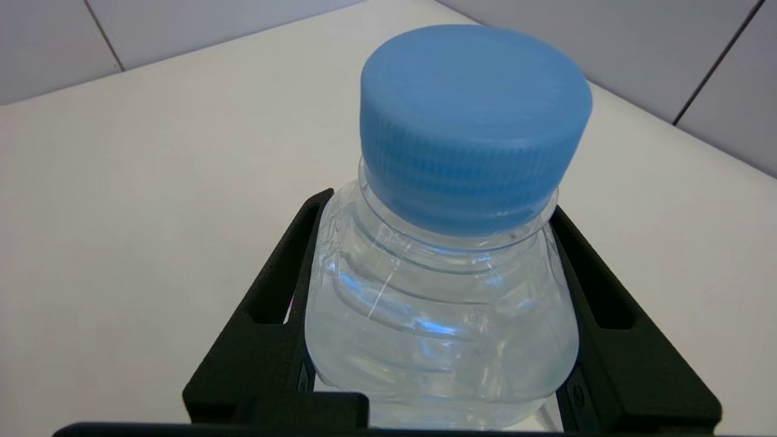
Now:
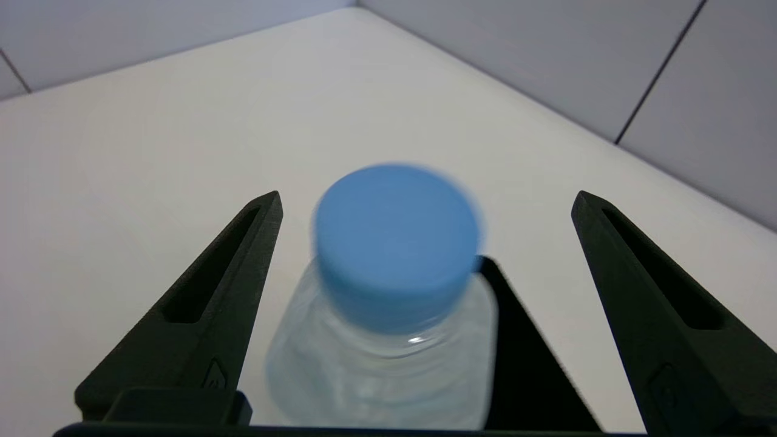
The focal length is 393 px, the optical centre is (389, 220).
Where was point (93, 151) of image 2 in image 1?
[178, 126]
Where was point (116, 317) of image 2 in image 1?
[212, 268]
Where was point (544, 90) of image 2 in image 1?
[599, 72]
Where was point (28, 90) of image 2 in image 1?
[122, 68]
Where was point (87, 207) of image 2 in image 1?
[177, 174]
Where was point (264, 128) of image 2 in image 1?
[328, 107]
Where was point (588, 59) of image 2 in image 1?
[647, 40]
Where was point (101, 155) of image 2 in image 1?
[185, 129]
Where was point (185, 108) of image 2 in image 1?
[255, 89]
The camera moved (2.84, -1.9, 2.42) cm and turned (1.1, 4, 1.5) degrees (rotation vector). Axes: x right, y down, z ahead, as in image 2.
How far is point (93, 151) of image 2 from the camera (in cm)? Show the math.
Same point in image 1: (178, 126)
Lens distortion: small
Without the rotation = (178, 126) rotated by (-1.1, -4, -1.5) degrees = (140, 136)
Disparity in x = 140 − 93 = 47 px
Pixels from centre = 140 − 389 = -249 px
Depth = (focal length × move right − pixels from centre × move ahead) / disparity = (393 × 2.84 − (-249) × 2.42) / 47 = (1116.12 − (-602.58)) / 47 = 1718.7 / 47 = 36.6 cm
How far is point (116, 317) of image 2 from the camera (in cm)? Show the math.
Same point in image 1: (212, 268)
Lens distortion: small
Without the rotation = (212, 268) rotated by (-1.1, -4, -1.5) degrees = (179, 283)
Disparity in x = 179 − 116 = 63 px
Pixels from centre = 179 − 389 = -210 px
Depth = (focal length × move right − pixels from centre × move ahead) / disparity = (393 × 2.84 − (-210) × 2.42) / 63 = (1116.12 − (-508.2)) / 63 = 1624.32 / 63 = 25.8 cm
